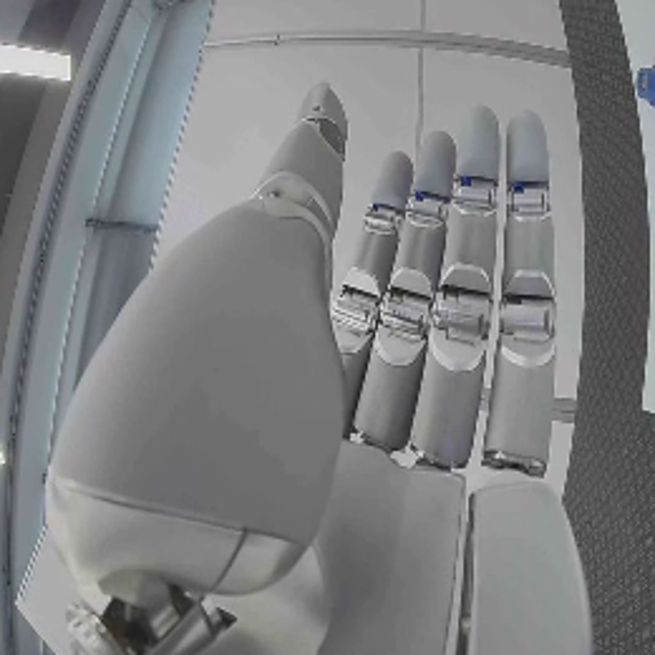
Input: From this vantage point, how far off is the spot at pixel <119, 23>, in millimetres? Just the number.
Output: 1175
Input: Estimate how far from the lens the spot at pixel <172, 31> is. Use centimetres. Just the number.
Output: 130.8
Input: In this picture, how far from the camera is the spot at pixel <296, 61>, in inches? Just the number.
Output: 37.8
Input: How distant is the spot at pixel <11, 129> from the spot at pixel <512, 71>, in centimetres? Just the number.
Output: 204.4
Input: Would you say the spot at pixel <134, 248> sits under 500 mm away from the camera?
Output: no
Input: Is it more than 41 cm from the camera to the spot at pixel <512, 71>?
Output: yes
